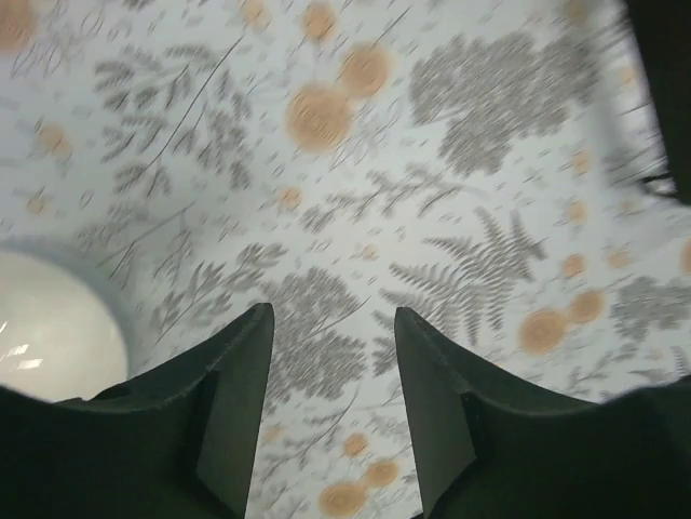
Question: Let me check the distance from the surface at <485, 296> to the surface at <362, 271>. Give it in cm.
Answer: ~9.8 centimeters

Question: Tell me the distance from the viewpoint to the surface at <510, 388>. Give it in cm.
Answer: ~7.7 centimeters

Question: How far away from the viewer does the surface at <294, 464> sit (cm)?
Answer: ~33.7 centimeters

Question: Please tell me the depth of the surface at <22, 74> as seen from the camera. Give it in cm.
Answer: ~23.2 centimeters

